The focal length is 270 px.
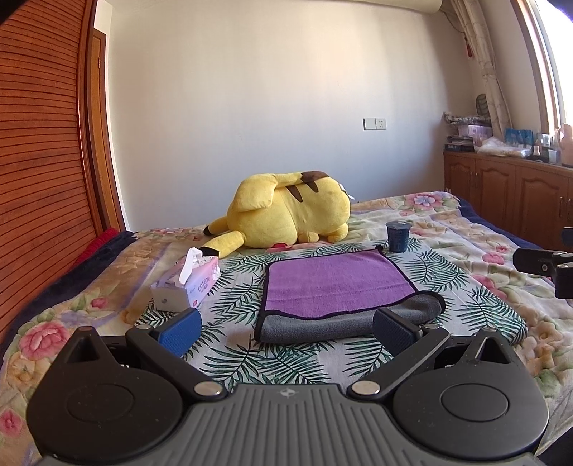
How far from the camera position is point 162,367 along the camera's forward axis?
0.067 meters

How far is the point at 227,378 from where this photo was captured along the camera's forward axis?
304mm

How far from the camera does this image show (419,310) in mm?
371

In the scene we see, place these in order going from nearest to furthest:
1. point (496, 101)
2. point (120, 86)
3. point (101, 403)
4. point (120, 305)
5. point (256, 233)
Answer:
point (101, 403), point (120, 305), point (256, 233), point (496, 101), point (120, 86)

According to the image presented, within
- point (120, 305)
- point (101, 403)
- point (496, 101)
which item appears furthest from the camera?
point (496, 101)

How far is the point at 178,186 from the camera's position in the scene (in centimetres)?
172.2

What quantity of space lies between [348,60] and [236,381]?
6.352 ft

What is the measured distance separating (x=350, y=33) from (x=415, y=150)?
0.985 m

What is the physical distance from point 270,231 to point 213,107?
1.266 meters

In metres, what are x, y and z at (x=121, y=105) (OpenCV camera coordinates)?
(-1.233, -1.051, 1.458)

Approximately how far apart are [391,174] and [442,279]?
58.46 inches

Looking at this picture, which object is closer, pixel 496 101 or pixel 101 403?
pixel 101 403

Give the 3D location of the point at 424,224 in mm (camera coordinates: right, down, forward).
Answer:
(471, -85, 848)

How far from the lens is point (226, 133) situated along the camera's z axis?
162.1 cm

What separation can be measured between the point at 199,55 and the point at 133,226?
53.26 inches

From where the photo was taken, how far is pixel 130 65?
1.352m

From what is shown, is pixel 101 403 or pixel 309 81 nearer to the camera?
pixel 101 403

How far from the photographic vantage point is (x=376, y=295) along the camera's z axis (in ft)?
1.499

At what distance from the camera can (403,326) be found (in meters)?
0.103

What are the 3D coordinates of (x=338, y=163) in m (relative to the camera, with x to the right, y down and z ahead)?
(0.332, -0.577, 1.734)

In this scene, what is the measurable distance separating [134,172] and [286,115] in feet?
3.804

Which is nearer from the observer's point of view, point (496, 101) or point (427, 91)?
point (496, 101)

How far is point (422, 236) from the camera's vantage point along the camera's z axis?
76.6 cm
